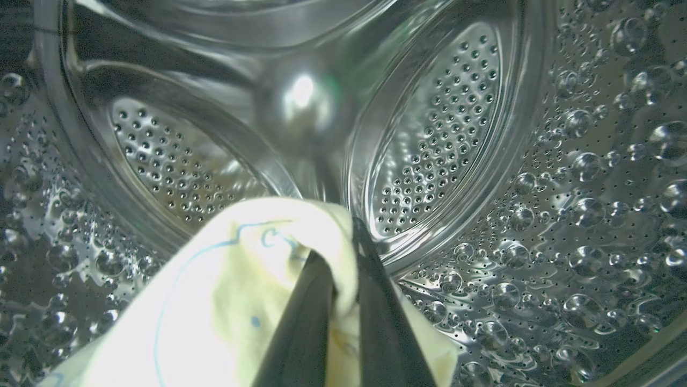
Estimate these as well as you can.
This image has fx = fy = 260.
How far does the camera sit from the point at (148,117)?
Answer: 28.5 centimetres
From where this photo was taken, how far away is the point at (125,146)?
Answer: 28.8 centimetres
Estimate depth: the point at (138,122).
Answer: 28.7 centimetres
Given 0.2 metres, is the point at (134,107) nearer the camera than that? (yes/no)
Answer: No
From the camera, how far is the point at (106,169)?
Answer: 28.2 centimetres
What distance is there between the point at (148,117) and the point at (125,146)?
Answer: 4.2 centimetres
